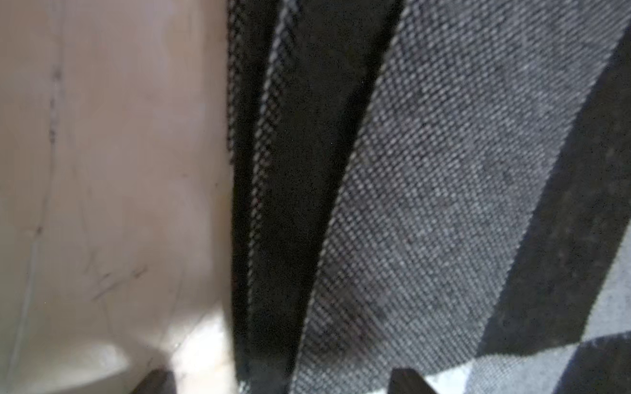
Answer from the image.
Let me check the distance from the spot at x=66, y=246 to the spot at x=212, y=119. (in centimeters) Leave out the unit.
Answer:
4.4
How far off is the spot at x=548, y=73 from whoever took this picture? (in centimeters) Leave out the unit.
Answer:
9.6
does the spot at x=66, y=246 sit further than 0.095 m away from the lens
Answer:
nope
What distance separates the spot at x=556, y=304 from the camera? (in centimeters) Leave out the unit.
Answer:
14.7
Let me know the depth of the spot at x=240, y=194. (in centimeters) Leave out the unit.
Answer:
8.2
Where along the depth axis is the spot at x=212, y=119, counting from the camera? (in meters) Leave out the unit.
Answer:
0.078
